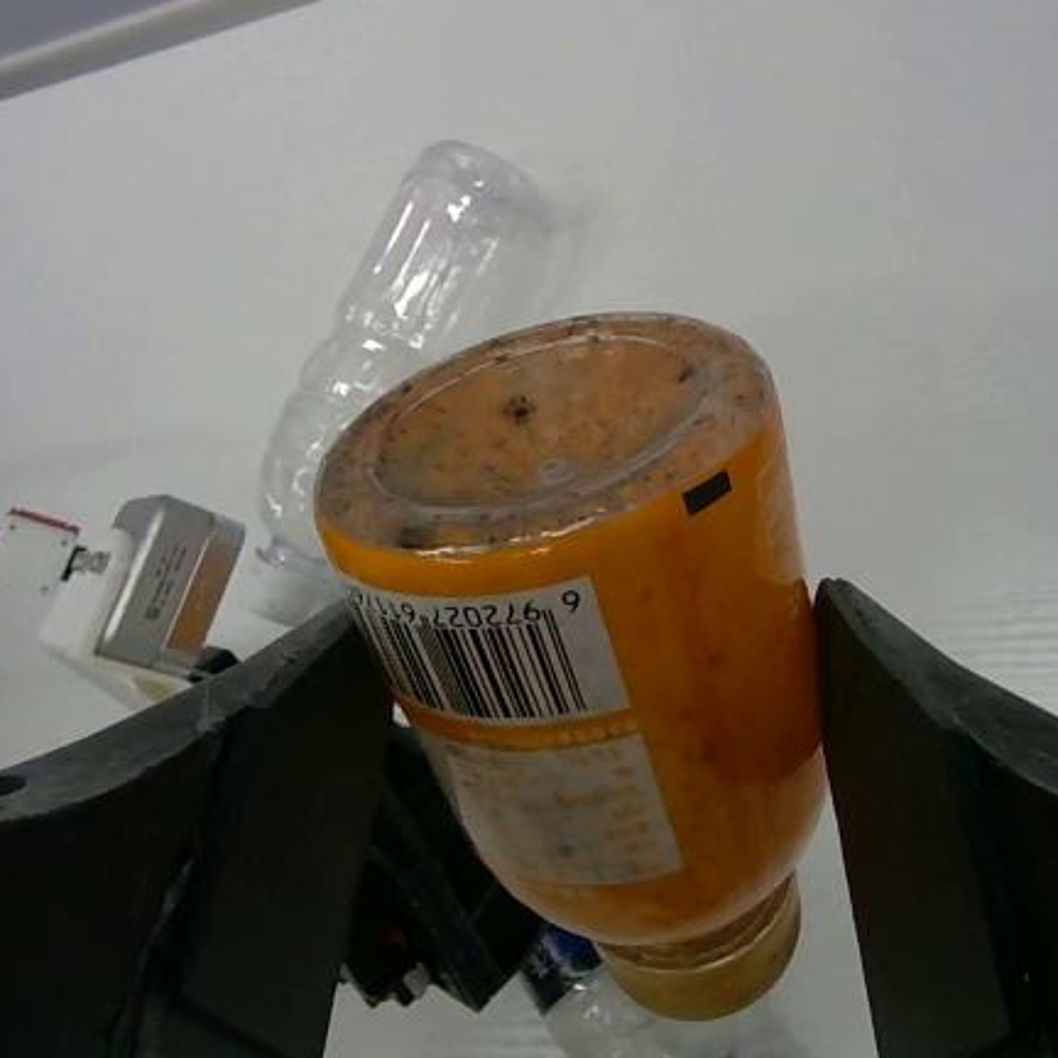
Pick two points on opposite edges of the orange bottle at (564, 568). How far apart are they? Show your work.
Actual span ≈ 10.9 cm
Edge pixels: (528, 331), (630, 992)
Span in the image = √((630 − 528)² + (992 − 331)²) = 669 px
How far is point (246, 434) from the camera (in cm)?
46.9
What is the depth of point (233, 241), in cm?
51.1
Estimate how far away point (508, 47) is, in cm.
49.5
